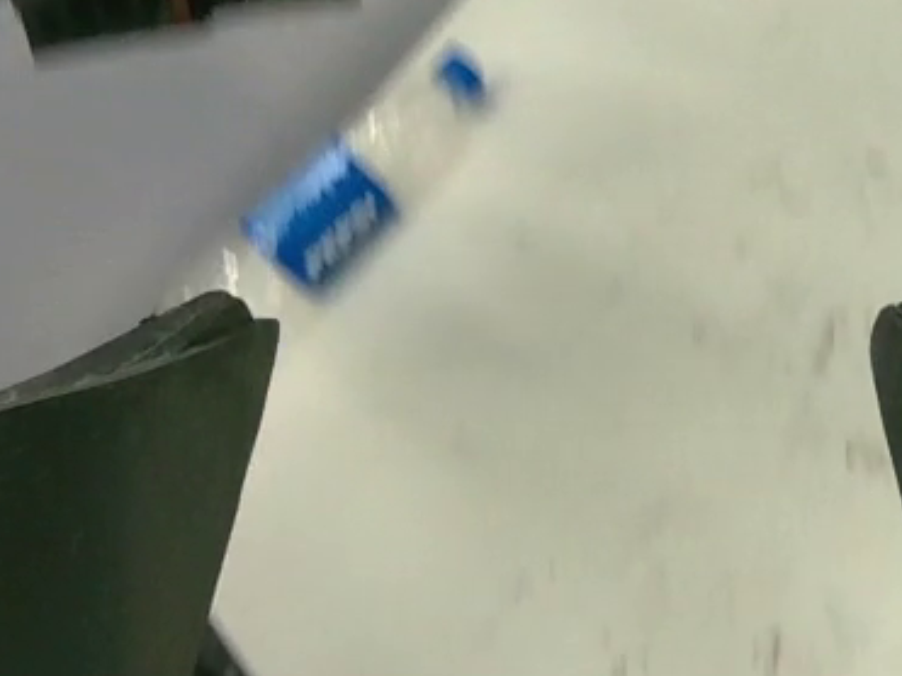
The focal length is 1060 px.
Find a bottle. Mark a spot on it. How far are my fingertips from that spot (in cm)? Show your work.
Where the fingertips would meet: at (568, 315), depth ≈ 14.9 cm
Bottle: at (329, 229), depth ≈ 62.1 cm
Ahead = object depth - fingertip depth = 62.1 - 14.9 = 47.2 cm
Right of the fingertips ≈ -15.0 cm
Down from the fingertips ≈ 0.8 cm
Distance = √(ahead² + right² + down²) = √(47.2² + (-15.0)² + 0.8²) = 49.5 cm
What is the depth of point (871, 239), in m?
0.451
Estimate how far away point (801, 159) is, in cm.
50.1
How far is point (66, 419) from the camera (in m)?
0.095
